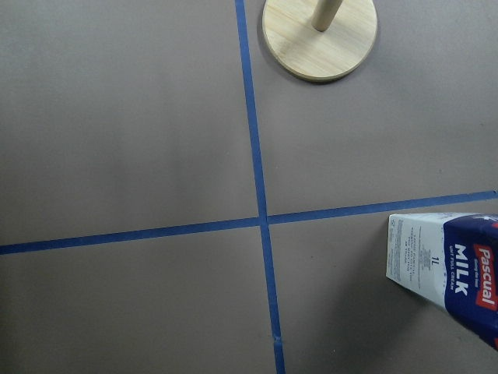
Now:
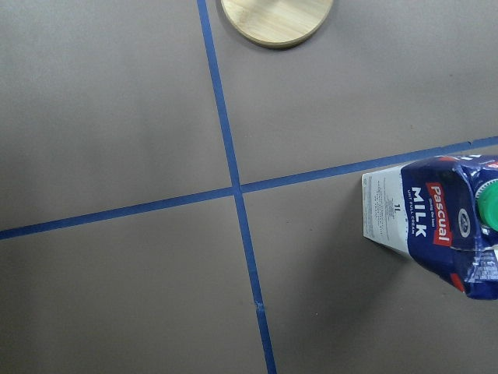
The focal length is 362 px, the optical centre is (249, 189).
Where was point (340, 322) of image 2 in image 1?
[356, 360]
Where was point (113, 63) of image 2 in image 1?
[147, 81]
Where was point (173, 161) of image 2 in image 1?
[201, 186]
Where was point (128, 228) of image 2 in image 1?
[149, 251]
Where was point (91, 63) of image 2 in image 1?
[124, 79]
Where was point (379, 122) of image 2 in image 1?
[409, 164]
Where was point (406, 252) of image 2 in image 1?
[441, 306]
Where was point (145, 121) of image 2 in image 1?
[175, 144]
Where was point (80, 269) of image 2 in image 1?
[95, 290]
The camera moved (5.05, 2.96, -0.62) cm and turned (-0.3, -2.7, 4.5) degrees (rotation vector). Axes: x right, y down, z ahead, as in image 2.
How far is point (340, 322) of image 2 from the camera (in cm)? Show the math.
Same point in image 1: (356, 360)
Lens distortion: small
With the camera's turn undone = (356, 360) rotated by (0.3, 2.7, -4.5) degrees = (388, 351)
Parallax in x = 388 - 340 = 48 px
Pixels from centre = 388 - 249 = 139 px
Depth = (focal length × move right - pixels from centre × move ahead) / parallax = (362 × 5.05 - 139 × (-0.62)) / 48 = (1828.1 - (-86.18)) / 48 = 1914.28 / 48 = 39.9 cm
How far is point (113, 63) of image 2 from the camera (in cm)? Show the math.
Same point in image 1: (147, 81)
Lens distortion: small
With the camera's turn undone = (147, 81) rotated by (0.3, 2.7, -4.5) degrees = (157, 88)
Parallax in x = 157 - 113 = 44 px
Pixels from centre = 157 - 249 = -92 px
Depth = (focal length × move right - pixels from centre × move ahead) / parallax = (362 × 5.05 - (-92) × (-0.62)) / 44 = (1828.1 - 57.04) / 44 = 1771.06 / 44 = 40.3 cm
